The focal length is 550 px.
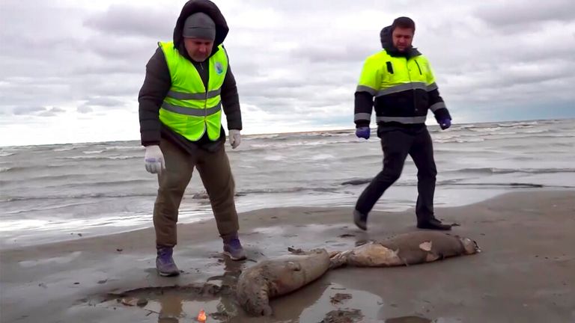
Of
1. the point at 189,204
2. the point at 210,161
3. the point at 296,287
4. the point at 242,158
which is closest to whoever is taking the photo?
the point at 296,287

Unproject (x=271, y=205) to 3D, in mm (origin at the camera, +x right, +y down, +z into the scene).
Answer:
(-265, 733, 9117)

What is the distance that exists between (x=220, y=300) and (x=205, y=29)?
2.10 meters

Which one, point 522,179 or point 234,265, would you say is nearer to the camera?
point 234,265

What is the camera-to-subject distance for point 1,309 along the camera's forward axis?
12.8 feet

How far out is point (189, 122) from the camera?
4.59 m

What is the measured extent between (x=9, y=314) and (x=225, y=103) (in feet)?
8.03

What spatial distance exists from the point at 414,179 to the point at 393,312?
9.26m

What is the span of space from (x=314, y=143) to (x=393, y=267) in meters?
29.4

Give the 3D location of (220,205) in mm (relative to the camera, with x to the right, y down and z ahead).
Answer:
(-608, 397, 5031)

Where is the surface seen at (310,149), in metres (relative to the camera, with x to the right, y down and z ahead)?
(1.07, -0.54, 25.98)

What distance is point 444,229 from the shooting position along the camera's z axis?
6082 mm

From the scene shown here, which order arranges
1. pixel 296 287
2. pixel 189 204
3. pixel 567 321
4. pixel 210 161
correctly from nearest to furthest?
pixel 567 321
pixel 296 287
pixel 210 161
pixel 189 204

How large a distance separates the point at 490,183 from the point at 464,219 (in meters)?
4.49

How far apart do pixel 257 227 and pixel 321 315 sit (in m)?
3.30

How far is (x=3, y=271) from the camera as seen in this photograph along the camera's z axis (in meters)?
4.95

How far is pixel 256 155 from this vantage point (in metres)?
23.5

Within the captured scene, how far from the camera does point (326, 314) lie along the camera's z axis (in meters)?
3.60

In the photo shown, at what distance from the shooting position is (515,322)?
3275 mm

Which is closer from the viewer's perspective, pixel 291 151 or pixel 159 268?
pixel 159 268

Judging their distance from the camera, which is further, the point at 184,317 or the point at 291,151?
the point at 291,151

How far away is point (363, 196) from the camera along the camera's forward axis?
6273 mm

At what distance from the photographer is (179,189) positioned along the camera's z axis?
15.0 feet
